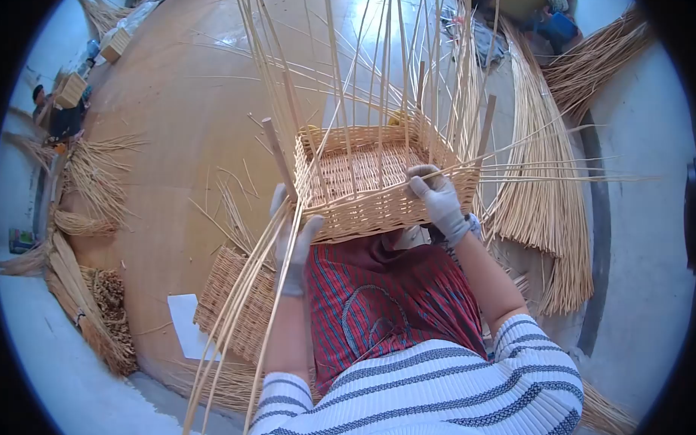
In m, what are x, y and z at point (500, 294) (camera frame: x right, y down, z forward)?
(0.284, 0.145, 0.349)

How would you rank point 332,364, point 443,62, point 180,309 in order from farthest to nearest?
point 443,62, point 180,309, point 332,364

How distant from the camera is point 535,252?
87.0 centimetres

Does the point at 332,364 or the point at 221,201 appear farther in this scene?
the point at 221,201

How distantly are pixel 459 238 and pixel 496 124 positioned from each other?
940mm

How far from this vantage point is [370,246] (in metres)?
0.848

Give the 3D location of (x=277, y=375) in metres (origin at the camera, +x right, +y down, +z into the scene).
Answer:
(-0.124, 0.279, 0.326)

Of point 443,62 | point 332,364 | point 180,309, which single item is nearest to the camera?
point 332,364

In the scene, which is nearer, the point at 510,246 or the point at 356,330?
the point at 356,330

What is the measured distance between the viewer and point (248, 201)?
3.002 feet

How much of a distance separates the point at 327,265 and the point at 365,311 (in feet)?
0.482

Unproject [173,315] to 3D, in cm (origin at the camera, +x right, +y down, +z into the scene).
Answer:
(-84.2, 47.6, 81.6)

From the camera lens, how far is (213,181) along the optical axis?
3.031 ft

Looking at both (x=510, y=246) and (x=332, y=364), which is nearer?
(x=332, y=364)

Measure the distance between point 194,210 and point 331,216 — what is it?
0.800 metres

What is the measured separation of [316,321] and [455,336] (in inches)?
13.23

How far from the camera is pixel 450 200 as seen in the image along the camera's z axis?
0.393 m

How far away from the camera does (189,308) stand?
0.801 meters

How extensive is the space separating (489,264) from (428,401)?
275 millimetres

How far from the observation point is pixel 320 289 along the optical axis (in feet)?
1.622

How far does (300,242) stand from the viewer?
0.413 m

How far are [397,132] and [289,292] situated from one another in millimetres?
627

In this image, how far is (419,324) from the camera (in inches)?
21.28
